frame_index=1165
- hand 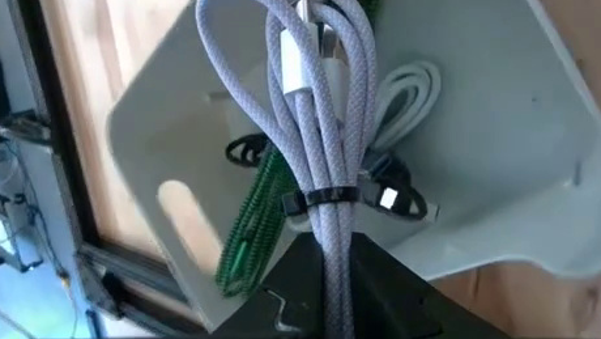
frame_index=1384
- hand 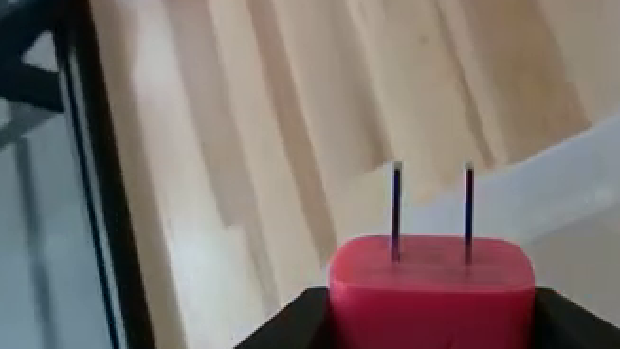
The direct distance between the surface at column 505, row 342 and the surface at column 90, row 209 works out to 0.360 m.
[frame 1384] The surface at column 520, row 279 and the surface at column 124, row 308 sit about 0.332 m from each other.
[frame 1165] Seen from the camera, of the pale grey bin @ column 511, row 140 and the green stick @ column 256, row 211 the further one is the green stick.
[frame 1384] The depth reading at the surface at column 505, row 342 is 0.087 m.
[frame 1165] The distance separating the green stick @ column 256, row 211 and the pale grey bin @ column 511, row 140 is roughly 0.126 m.
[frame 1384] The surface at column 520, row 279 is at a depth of 0.091 m.
